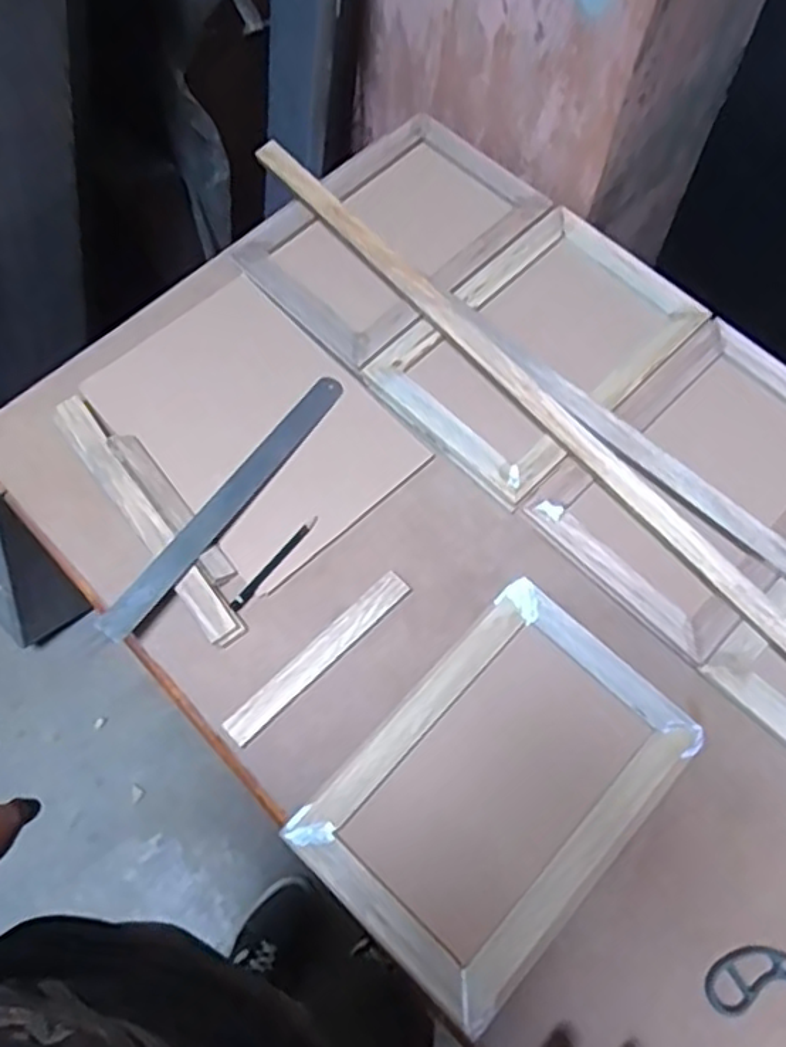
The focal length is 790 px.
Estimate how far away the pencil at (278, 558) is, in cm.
72.2
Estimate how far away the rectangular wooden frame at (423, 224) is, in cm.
85.5
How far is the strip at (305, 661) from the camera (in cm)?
68.8
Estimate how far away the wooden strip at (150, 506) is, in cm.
73.2
